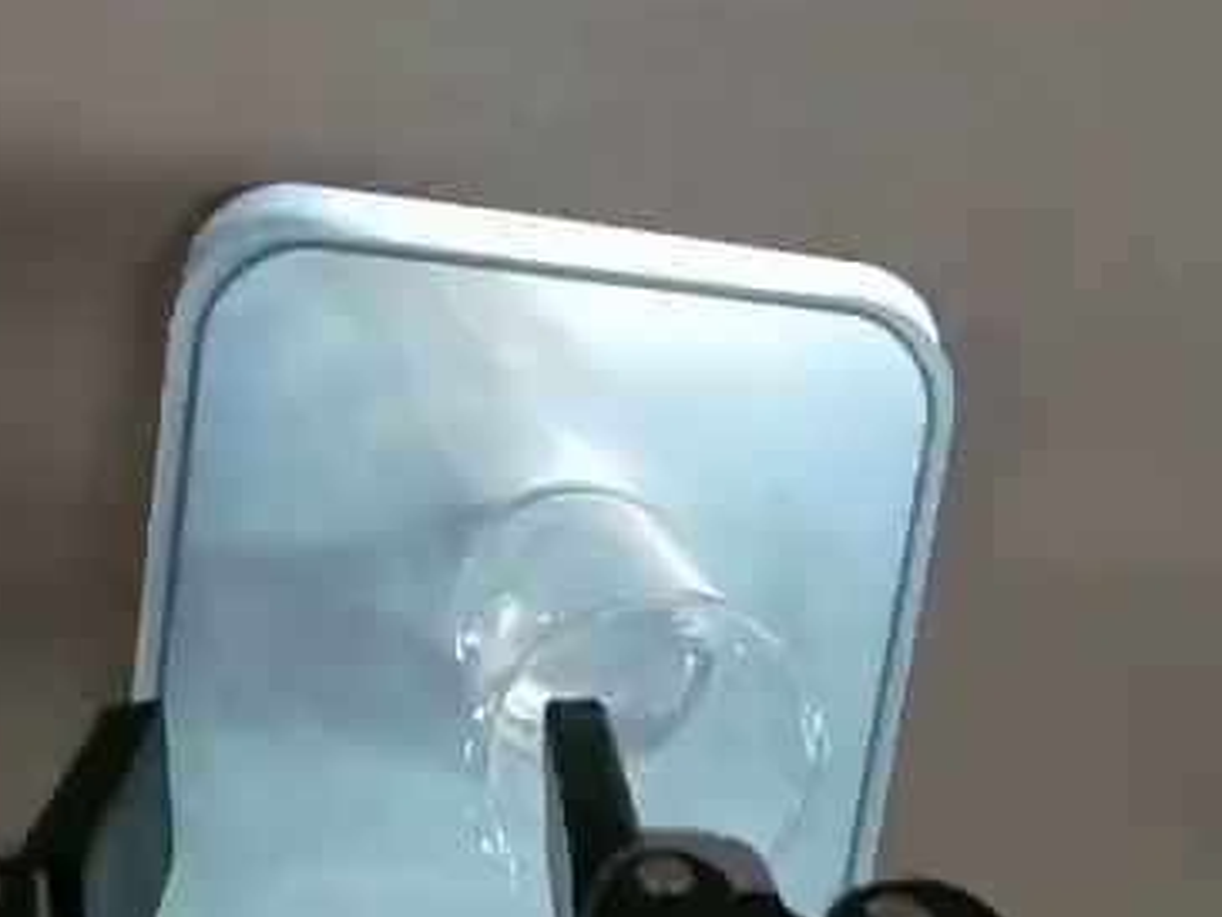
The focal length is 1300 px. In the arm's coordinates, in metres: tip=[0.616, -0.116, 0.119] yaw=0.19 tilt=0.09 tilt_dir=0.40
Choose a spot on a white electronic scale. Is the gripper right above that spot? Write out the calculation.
White electronic scale: at (236, 589)
Where the gripper would land: (347, 560)
Error right in the picture ≈ -0.019 m
Error up in the picture ≈ -0.004 m
Picture right, in the arm's axes = (cos(yaw), sin(yaw)) = (cos(0.19), sin(0.19)) = (0.982, 0.189)
Picture up, in the arm's axes = (-sin(yaw), cos(yaw)) = (-0.189, 0.982)
Move = error right × picture right + error up × picture up = -0.019 × (0.982, 0.189) + (-0.004) × (-0.189, 0.982) = (-0.018, -0.008) m
Goal = tip + move = (0.616, -0.116) + (-0.018, -0.008) = (0.598, -0.124) m
Distance to move = √((-0.018)² + (-0.008)²) = 0.01970 m
Lined up (within 0.02 m)? 0.01970 < 0.02, so yes
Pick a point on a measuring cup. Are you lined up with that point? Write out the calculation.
Measuring cup: at (649, 660)
Where the gripper would land: (347, 560)
Error right in the picture ≈ 0.047 m
Error up in the picture ≈ -0.009 m
Picture right, in the arm's axes = (cos(yaw), sin(yaw)) = (cos(0.19), sin(0.19)) = (0.982, 0.189)
Picture up, in the arm's axes = (-sin(yaw), cos(yaw)) = (-0.189, 0.982)
Move = error right × picture right + error up × picture up = 0.047 × (0.982, 0.189) + (-0.009) × (-0.189, 0.982) = (0.048, 0.000) m
Goal = tip + move = (0.616, -0.116) + (0.048, 0.000) = (0.664, -0.116) m
Distance to move = √(0.048² + 0.000²) = 0.048 m
Lined up (within 0.02 m)? 0.048 ≥ 0.02, so no
